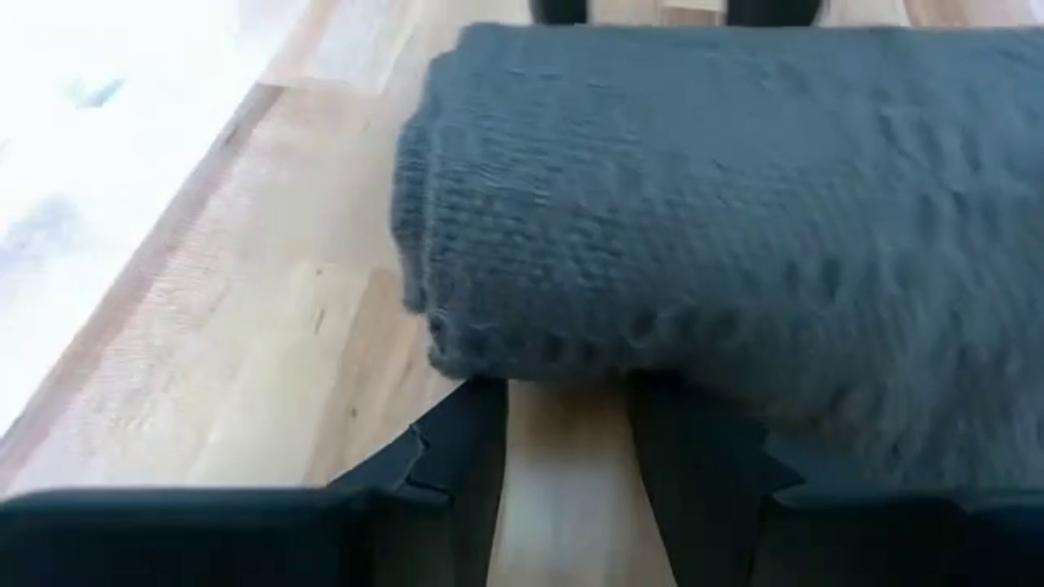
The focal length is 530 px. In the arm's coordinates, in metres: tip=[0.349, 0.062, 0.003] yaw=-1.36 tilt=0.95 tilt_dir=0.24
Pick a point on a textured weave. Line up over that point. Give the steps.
Textured weave: pixel (729, 204)
Going straight down, the gripper lands at: (575, 390)
Offset right in the image ≈ 0.023 m
Offset up in the image ≈ 0.011 m
Image right, in the arm's axes = (cos(yaw), sin(yaw)) = (cos(-1.36), sin(-1.36)) = (0.209, -0.978)
Image up, in the arm's axes = (-sin(yaw), cos(yaw)) = (0.978, 0.209)
Move = offset right · image right + offset up · image up = 0.023 · (0.209, -0.978) + 0.011 · (0.978, 0.209) = (0.016, -0.020) m
New position = tip + move = (0.349, 0.062) + (0.016, -0.020) = (0.365, 0.042) m
Length of the move = √(0.016² + (-0.020)²) = 0.026 m
Already lined up (within 0.02 m)? 0.026 ≥ 0.02, so no
